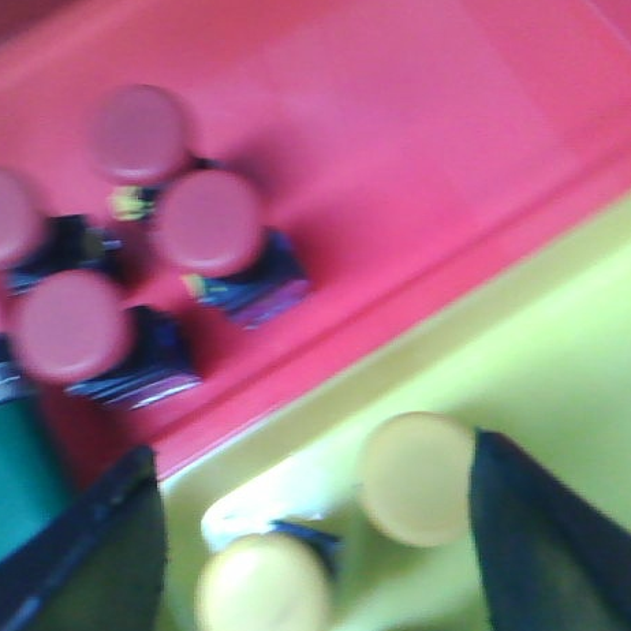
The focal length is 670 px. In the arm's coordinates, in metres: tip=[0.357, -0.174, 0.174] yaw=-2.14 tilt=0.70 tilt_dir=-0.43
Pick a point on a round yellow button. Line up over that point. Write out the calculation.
Round yellow button: pixel (262, 589)
Going straight down, the gripper lands at: (360, 510)
Error right in the picture ≈ -0.029 m
Error up in the picture ≈ -0.021 m
Picture right, in the arm's axes = (cos(yaw), sin(yaw)) = (cos(-2.14), sin(-2.14)) = (-0.539, -0.842)
Picture up, in the arm's axes = (-sin(yaw), cos(yaw)) = (0.842, -0.539)
Move = error right × picture right + error up × picture up = -0.029 × (-0.539, -0.842) + (-0.021) × (0.842, -0.539) = (-0.002, 0.036) m
Goal = tip + move = (0.357, -0.174) + (-0.002, 0.036) = (0.355, -0.138) m
Distance to move = √((-0.002)² + 0.036²) = 0.036 m
Lined up already (within 0.02 m)? 0.036 ≥ 0.02, so no
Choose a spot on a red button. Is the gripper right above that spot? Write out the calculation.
Red button: pixel (208, 217)
Going straight down, the gripper lands at: (360, 510)
Error right in the picture ≈ -0.045 m
Error up in the picture ≈ 0.093 m
Picture right, in the arm's axes = (cos(yaw), sin(yaw)) = (cos(-2.14), sin(-2.14)) = (-0.539, -0.842)
Picture up, in the arm's axes = (-sin(yaw), cos(yaw)) = (0.842, -0.539)
Move = error right × picture right + error up × picture up = -0.045 × (-0.539, -0.842) + 0.093 × (0.842, -0.539) = (0.103, -0.012) m
Goal = tip + move = (0.357, -0.174) + (0.103, -0.012) = (0.460, -0.186) m
Distance to move = √(0.103² + (-0.012)²) = 0.104 m
Lined up (within 0.02 m)? 0.104 ≥ 0.02, so no
